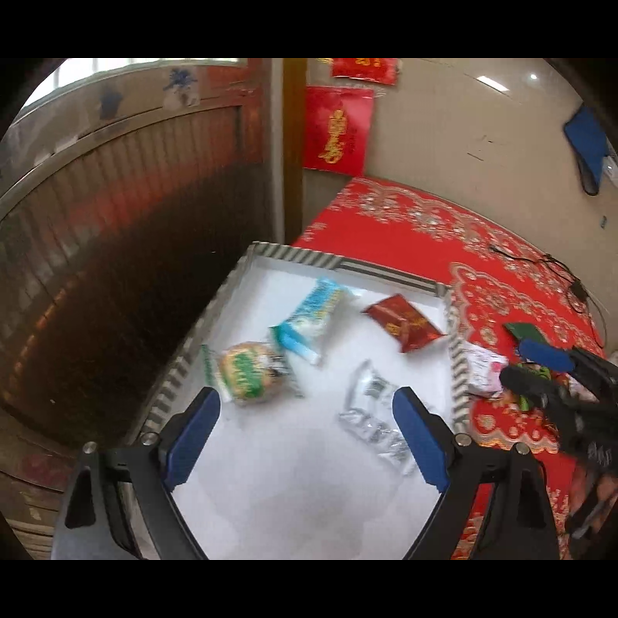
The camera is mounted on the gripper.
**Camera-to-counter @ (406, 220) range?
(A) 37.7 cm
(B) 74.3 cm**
A

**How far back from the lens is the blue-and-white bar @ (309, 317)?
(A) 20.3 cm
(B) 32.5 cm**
A

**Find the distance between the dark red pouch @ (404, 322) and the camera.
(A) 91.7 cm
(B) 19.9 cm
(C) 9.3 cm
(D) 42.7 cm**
B

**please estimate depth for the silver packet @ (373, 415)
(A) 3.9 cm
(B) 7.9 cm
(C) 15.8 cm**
C

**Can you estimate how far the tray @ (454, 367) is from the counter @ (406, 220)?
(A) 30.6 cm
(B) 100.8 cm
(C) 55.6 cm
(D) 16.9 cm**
A

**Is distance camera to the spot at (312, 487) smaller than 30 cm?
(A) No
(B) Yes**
B

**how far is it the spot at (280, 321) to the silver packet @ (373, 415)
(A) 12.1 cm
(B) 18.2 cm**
A

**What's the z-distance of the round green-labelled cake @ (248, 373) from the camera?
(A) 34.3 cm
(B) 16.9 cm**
B

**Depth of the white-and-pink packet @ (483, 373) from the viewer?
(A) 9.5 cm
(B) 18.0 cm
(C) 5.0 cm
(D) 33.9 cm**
B

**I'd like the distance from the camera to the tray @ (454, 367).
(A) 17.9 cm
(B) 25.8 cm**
A

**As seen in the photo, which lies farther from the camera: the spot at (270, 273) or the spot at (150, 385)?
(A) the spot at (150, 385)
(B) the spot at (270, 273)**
A

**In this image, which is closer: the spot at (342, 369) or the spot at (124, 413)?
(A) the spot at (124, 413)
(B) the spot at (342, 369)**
B

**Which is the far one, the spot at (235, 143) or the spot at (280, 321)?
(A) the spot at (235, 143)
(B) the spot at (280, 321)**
A

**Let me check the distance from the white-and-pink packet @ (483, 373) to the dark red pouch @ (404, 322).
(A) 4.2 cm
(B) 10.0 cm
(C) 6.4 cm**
B

